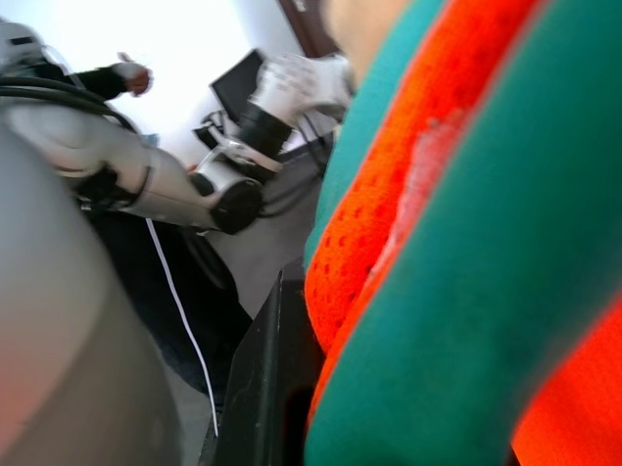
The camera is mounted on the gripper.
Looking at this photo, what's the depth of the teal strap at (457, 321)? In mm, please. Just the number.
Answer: 54
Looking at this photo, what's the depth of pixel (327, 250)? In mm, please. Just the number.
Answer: 64
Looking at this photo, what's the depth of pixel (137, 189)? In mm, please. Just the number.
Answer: 346
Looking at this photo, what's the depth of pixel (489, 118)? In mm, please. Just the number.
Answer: 52
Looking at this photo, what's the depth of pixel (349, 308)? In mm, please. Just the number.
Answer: 62
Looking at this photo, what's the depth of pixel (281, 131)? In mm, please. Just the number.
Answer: 389
